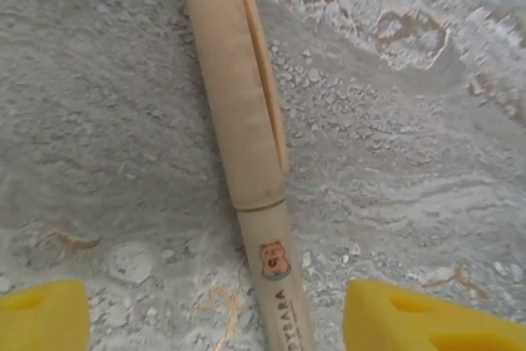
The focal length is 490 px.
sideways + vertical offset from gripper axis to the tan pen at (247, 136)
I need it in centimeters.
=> 0.7 centimeters to the right, 2.0 centimeters up
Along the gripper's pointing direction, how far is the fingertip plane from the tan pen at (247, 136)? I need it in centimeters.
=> approximately 3.2 centimeters
